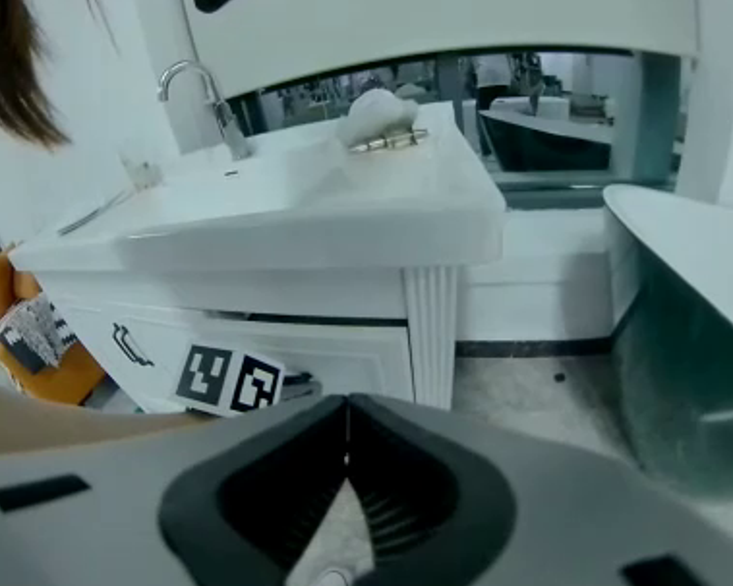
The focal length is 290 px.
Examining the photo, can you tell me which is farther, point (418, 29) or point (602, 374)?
point (602, 374)

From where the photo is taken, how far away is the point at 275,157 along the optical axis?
23.61 inches

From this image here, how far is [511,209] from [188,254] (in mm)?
988

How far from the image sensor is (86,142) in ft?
2.373

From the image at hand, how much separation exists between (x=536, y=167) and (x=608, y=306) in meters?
0.784

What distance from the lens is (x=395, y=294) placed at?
0.974ft

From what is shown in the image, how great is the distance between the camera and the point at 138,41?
0.493 m

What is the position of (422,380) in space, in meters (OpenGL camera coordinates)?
(0.073, -0.115, -0.381)

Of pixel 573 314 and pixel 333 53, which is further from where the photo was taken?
pixel 573 314

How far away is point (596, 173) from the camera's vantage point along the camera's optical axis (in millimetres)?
1065

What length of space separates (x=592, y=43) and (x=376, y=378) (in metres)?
0.942

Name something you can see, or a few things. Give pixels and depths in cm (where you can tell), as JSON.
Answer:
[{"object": "chrome faucet", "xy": [229, 130], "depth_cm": 54.6}, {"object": "drawer", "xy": [351, 352], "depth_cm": 37.4}, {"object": "white sink", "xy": [310, 204]}]

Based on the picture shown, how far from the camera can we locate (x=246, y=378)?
0.248m

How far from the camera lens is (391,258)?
0.221 metres

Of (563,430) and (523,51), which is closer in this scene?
(523,51)

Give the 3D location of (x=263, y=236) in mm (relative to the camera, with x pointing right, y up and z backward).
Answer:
(-85, 45, -230)

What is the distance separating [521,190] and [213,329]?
3.413 ft

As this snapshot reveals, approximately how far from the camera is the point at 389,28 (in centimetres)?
56.4
